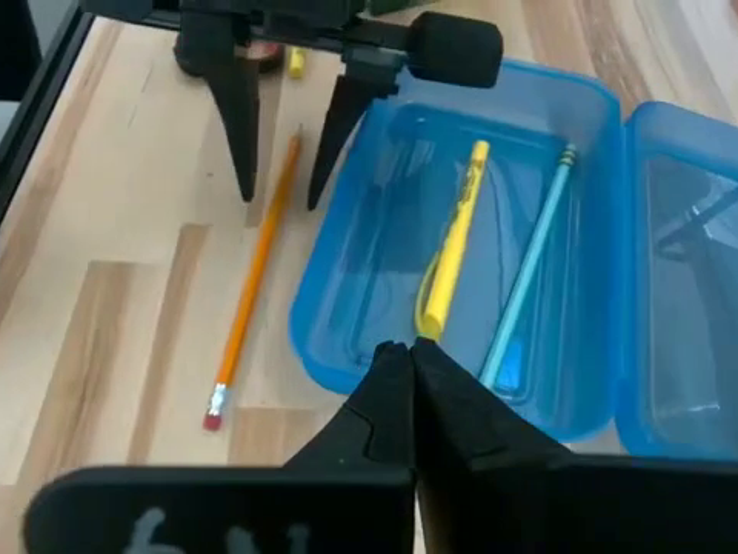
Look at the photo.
When the yellow highlighter at column 449, row 245 and point column 154, row 96 are compared by camera distance, the farther is point column 154, row 96.
Going straight from the yellow highlighter at column 449, row 245 to the light-blue pencil at column 532, row 253 covers 5.0 centimetres.
From the viewpoint of this photo, the light-blue pencil at column 532, row 253 is 27.6 centimetres away.
The z-distance from the camera to point column 383, row 200 is 28.9 centimetres.
Point column 672, row 399 lies at roughly 23.8 centimetres from the camera.
The distance from the camera to point column 644, row 342 is 25.1 centimetres.
The estimated distance from point column 672, row 399 to point column 621, row 210 is 10.3 centimetres.
Point column 272, row 317 is at a depth of 24.9 centimetres.
